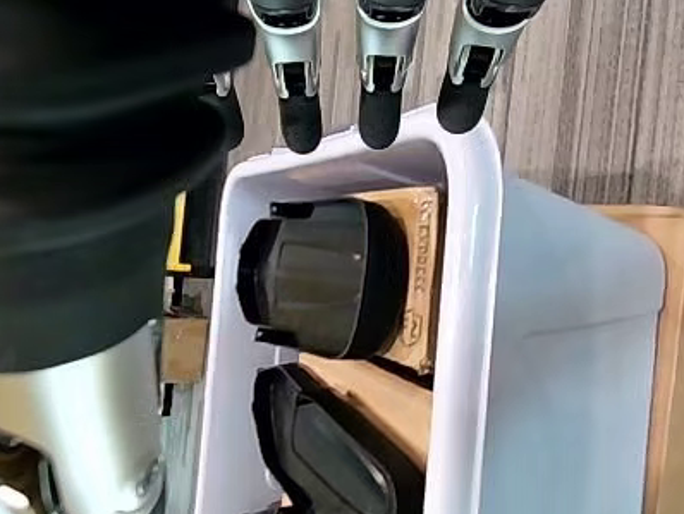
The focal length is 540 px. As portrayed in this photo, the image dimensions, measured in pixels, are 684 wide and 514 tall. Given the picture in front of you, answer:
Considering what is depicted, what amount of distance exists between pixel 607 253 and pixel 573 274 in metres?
0.05

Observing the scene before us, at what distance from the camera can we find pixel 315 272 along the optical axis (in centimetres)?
42.8

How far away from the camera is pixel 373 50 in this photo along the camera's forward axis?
0.494 ft

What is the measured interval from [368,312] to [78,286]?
30.9 cm

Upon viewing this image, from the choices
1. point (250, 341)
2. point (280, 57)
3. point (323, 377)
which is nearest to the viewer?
point (280, 57)

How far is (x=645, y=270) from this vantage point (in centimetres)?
42.2

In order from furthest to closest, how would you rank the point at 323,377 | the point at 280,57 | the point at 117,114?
the point at 323,377 → the point at 280,57 → the point at 117,114

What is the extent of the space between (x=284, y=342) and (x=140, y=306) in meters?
0.41

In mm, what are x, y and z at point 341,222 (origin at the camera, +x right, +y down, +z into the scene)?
(-1, -26, 403)

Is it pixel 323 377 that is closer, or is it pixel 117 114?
pixel 117 114

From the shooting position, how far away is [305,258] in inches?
17.53

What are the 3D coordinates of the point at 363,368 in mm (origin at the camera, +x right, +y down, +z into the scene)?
(19, 97, 473)

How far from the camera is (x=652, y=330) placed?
1.431 ft

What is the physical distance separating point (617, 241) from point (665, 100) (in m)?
0.30

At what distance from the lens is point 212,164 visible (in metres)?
0.07

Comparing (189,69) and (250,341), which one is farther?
(250,341)

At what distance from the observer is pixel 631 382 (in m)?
0.42

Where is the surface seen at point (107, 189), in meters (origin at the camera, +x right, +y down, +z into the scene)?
(-0.025, -0.007, 0.059)

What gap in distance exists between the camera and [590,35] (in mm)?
671

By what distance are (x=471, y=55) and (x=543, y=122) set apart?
642 mm

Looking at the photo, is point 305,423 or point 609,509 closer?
point 609,509

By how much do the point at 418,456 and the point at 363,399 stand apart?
0.07 metres

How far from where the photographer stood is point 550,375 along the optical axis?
0.35 meters
